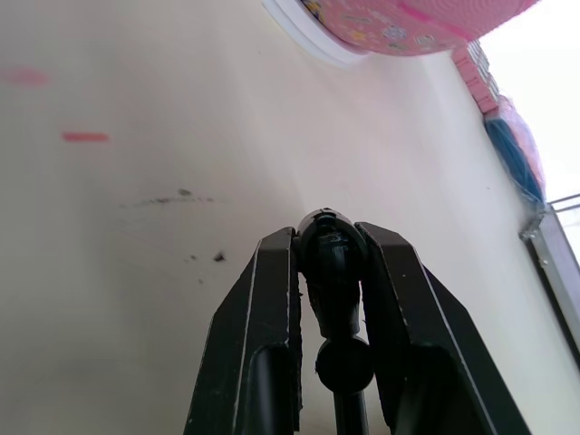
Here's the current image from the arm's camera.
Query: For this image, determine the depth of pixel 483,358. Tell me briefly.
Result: About 2.3 inches.
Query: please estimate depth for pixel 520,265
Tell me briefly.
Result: Roughly 16.9 inches.
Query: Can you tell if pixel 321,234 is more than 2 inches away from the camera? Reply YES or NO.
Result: YES
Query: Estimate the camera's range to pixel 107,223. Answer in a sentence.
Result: That's 3.7 inches.
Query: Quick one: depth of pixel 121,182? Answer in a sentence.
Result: It's roughly 3.9 inches from the lens.
